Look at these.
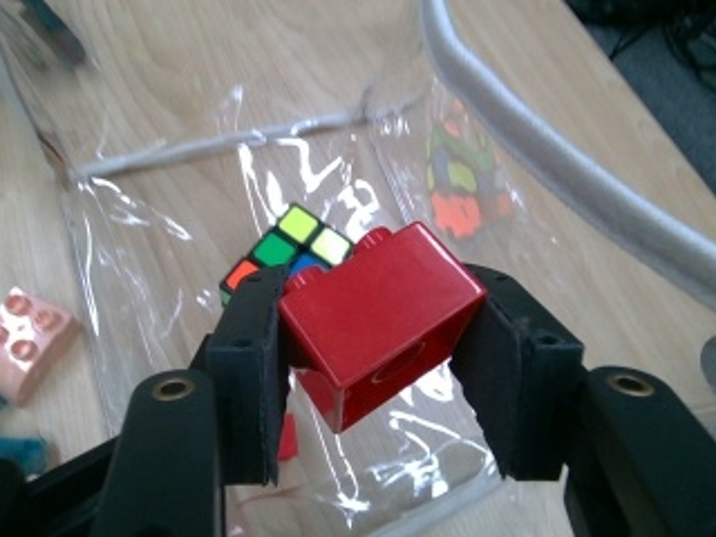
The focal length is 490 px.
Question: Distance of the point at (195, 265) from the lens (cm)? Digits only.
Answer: 26.8

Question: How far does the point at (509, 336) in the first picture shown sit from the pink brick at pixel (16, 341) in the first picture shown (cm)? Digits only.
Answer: 22.5

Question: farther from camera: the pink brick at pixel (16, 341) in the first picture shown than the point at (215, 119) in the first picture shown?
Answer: No.

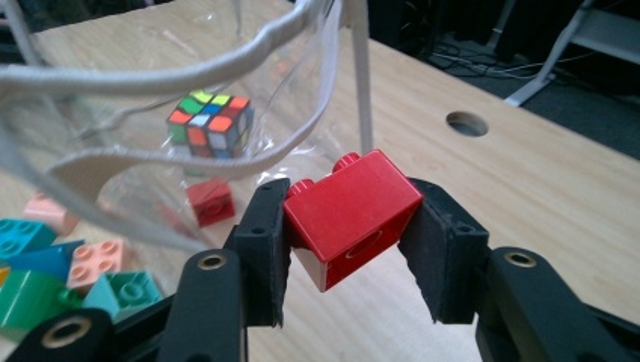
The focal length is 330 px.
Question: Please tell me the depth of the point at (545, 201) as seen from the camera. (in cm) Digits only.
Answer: 31.4

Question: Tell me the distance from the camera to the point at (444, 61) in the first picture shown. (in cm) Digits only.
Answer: 10.0

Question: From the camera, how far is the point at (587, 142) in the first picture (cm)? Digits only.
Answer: 37.2

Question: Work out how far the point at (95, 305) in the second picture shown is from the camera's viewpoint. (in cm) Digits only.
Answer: 20.3

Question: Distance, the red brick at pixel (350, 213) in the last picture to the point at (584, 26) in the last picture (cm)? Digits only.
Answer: 196.7

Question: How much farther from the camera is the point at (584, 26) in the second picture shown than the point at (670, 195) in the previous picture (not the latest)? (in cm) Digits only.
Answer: 110.8

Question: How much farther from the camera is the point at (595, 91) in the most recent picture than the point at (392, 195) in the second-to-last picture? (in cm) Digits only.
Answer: 136.4

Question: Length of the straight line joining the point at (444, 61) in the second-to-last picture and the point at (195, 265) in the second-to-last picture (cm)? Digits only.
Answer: 20.4

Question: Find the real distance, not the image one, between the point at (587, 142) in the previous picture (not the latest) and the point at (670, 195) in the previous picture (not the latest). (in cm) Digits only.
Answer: 7.2

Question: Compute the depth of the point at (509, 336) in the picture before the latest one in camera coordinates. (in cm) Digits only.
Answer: 7.7

